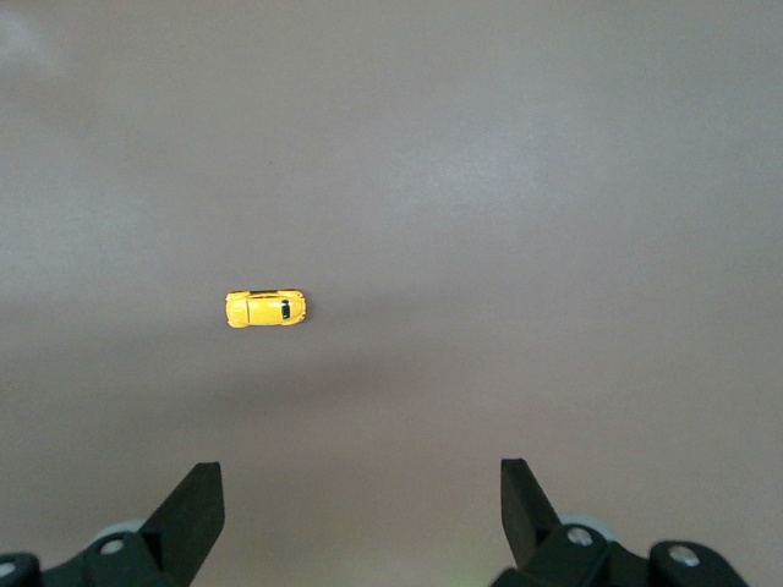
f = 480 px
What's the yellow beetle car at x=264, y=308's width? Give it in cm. 4.5
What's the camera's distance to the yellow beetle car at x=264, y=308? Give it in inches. 24.0
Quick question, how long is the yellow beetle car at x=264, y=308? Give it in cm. 10.4
